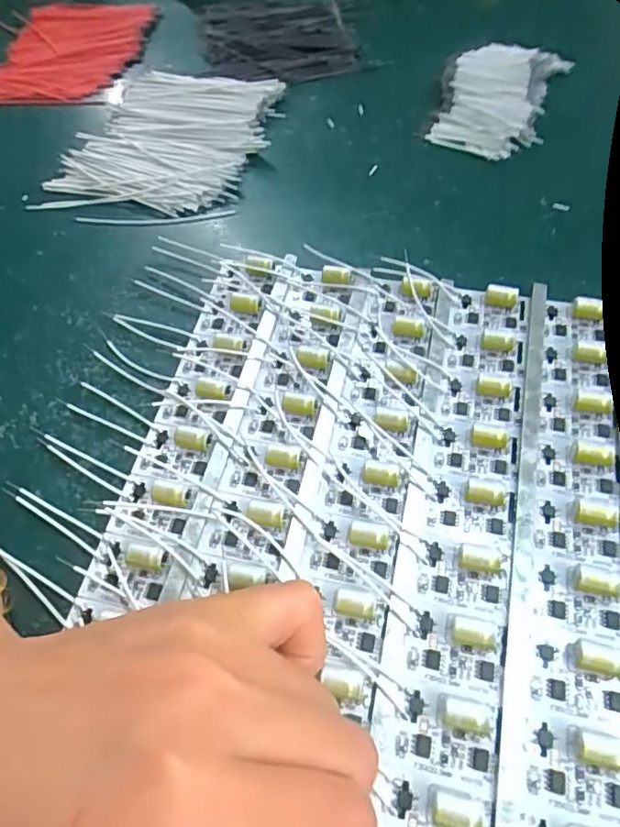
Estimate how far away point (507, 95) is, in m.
0.30
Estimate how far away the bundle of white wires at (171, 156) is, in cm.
30.4
